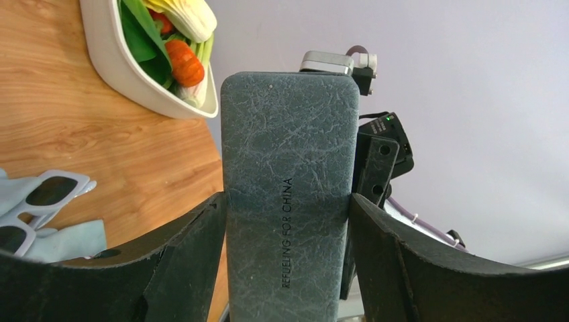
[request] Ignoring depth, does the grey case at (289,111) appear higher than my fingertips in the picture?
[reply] yes
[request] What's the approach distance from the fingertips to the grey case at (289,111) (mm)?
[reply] about 19 millimeters
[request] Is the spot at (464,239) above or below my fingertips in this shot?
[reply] below
